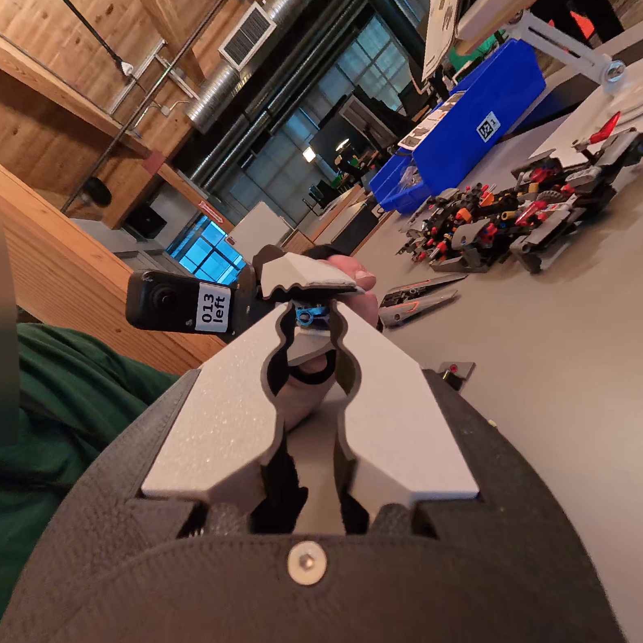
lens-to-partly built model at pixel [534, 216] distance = 0.9 ft.
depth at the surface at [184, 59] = 13.5 ft.
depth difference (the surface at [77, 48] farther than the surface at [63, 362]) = 9.3 ft.
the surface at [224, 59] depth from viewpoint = 13.6 ft.
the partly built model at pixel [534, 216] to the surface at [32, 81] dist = 12.9 ft.
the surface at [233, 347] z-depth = 0.3 ft.
